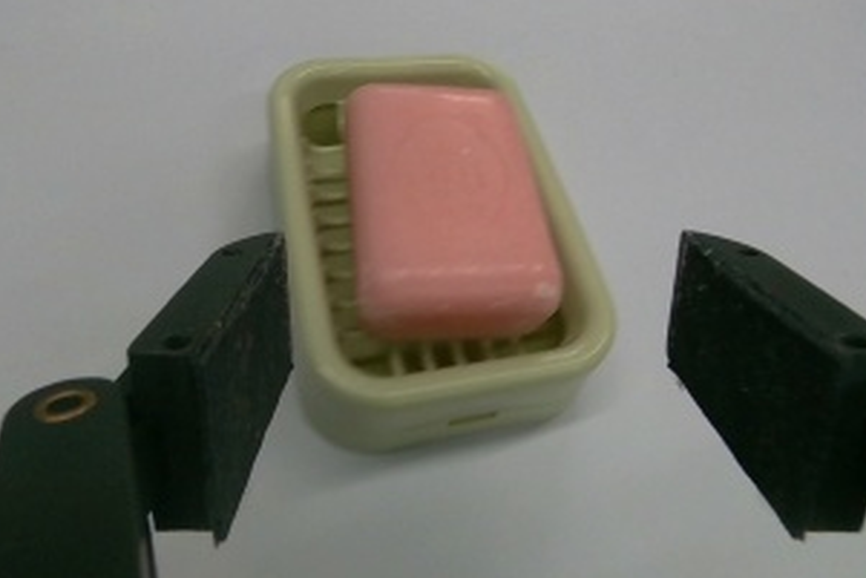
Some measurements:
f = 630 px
**Would the pink soap bar be too wide for fingers opened to 4 inches? Answer yes or no.**
No

**To be placed on the pink soap bar, does the pale green soap dish near (389, 392) have to go down or up in the frame?**
Up

